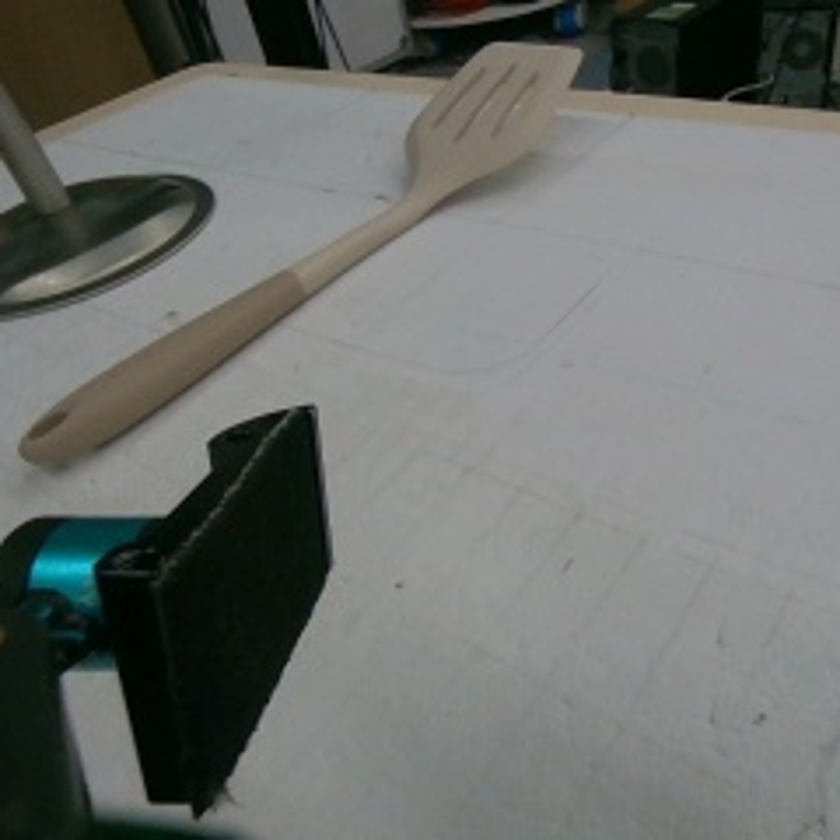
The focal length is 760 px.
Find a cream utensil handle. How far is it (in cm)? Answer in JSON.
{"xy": [162, 369], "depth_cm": 26.9}
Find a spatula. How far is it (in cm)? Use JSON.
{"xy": [484, 120], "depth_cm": 37.0}
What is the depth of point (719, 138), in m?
0.377
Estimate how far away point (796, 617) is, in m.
0.177
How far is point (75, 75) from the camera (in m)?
1.627
